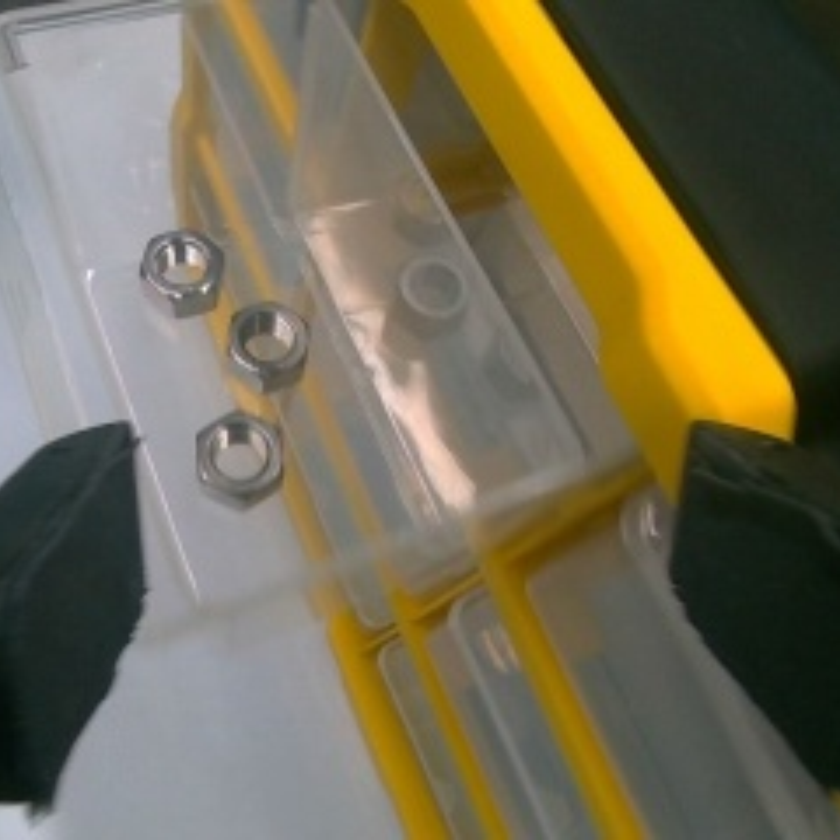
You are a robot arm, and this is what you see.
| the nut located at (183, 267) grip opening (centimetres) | 2 |
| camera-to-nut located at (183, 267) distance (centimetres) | 20 |
